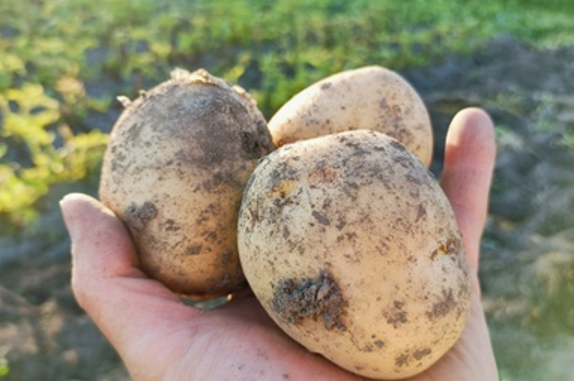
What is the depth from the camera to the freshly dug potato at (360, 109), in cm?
22.2
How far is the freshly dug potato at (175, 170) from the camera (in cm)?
18.8
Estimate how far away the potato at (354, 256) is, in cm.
16.9
